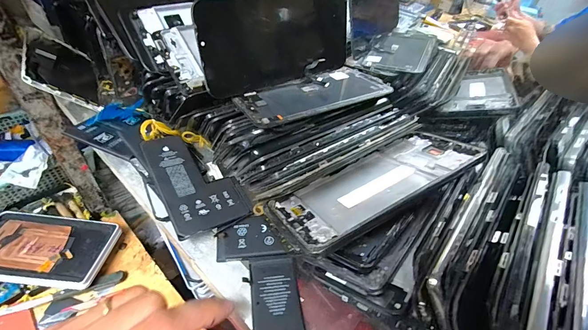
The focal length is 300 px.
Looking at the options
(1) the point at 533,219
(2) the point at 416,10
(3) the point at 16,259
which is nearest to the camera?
(1) the point at 533,219

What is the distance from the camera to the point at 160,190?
0.244 m

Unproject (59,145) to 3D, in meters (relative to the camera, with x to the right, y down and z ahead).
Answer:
(-0.320, -0.027, 0.404)

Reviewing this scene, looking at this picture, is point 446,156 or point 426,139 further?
point 426,139

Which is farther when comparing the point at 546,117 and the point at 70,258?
the point at 70,258

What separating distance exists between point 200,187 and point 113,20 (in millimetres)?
188

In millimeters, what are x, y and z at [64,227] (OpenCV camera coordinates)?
(-346, 95, 445)

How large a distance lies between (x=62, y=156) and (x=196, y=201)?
0.302 m

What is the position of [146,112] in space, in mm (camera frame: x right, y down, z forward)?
(-170, -61, 340)

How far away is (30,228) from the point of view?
17.17 inches

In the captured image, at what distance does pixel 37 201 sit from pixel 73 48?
0.277 meters

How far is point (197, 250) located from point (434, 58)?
354 mm

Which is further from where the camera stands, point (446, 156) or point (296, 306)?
point (446, 156)

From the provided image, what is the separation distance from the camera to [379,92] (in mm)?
271

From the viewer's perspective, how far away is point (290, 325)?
19.3cm

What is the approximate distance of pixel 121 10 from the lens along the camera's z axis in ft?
0.930

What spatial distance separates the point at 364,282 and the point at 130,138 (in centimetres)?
25.7

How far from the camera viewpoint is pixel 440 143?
0.257m

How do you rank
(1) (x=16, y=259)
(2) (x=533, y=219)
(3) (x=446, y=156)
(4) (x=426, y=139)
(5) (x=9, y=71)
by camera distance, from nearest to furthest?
(2) (x=533, y=219), (3) (x=446, y=156), (4) (x=426, y=139), (5) (x=9, y=71), (1) (x=16, y=259)

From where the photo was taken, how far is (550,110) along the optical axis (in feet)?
0.978

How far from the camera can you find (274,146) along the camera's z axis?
0.773 ft

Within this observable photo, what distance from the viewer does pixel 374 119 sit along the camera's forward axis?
269 millimetres

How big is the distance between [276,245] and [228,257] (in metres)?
0.038
